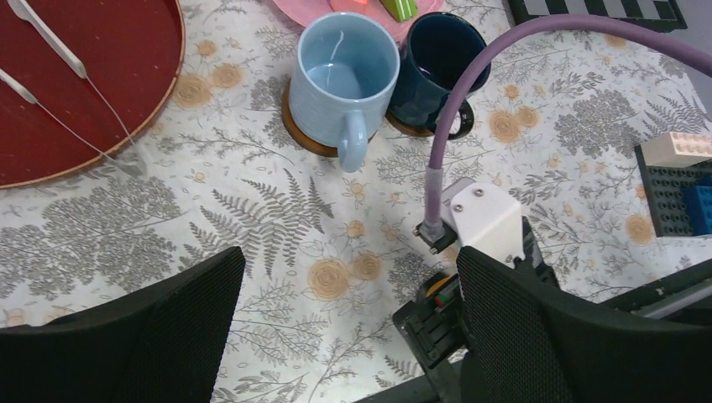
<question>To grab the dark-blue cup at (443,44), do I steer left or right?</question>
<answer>Going by the photo, right.</answer>
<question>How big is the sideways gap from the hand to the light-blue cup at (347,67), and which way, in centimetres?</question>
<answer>1 centimeter left.</answer>
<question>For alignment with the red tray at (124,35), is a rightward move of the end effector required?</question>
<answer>no</answer>
